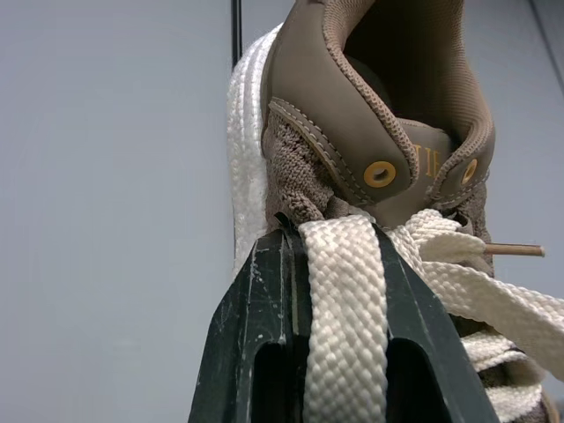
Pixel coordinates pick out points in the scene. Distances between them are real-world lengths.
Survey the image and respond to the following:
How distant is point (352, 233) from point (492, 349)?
0.188ft

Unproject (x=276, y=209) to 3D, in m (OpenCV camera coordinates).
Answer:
(-0.002, 0.000, 0.089)

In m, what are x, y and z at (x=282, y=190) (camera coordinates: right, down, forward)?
(0.000, -0.004, 0.084)

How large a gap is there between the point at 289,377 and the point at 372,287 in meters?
0.021

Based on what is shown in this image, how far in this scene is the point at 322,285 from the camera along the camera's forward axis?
0.064 m

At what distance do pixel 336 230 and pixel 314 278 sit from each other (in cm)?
1.1

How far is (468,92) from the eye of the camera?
0.114 m

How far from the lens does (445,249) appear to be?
0.099 m

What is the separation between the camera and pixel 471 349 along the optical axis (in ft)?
0.299

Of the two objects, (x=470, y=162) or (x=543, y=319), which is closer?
(x=543, y=319)

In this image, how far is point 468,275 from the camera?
0.085 m

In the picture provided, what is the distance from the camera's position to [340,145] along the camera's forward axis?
83mm

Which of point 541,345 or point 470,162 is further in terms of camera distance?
point 470,162

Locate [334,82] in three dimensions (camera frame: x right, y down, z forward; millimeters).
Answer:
(12, -30, 83)

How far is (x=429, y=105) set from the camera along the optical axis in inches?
4.78

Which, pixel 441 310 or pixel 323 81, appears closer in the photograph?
pixel 441 310

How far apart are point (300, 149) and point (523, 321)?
0.064m

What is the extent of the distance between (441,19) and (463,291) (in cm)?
8.6

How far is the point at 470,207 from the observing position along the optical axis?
0.112 metres

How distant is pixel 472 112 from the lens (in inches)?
4.38

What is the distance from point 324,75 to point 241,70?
0.164 ft
